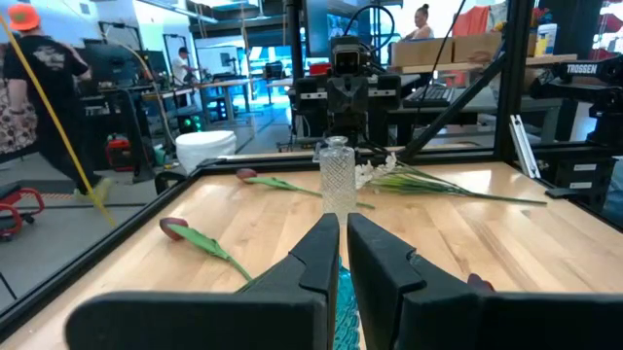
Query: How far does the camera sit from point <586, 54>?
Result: 252.2 cm
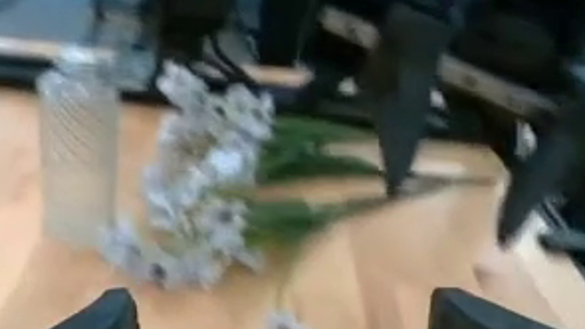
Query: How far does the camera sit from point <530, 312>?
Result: 47.3 cm
